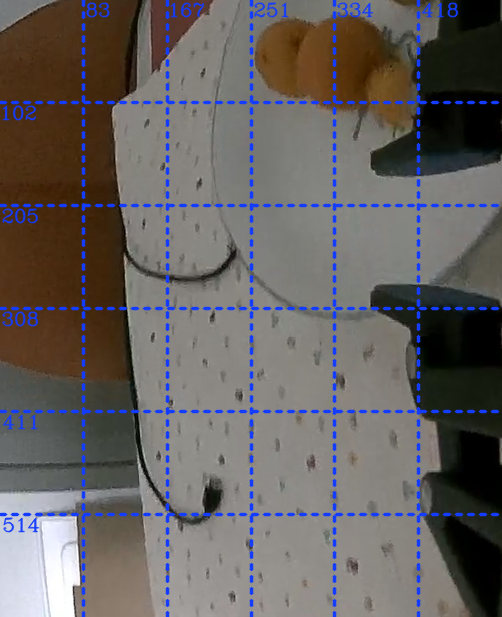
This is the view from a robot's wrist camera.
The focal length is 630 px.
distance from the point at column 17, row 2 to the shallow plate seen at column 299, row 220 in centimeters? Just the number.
101.2
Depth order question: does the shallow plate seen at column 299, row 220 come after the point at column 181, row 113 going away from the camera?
No.
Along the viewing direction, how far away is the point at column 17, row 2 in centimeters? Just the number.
100.9
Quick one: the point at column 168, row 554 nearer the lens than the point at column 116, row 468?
Yes.
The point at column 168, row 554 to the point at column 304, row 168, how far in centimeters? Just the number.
29.3
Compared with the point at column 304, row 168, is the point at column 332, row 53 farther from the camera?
No.
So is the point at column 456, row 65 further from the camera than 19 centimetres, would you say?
No.
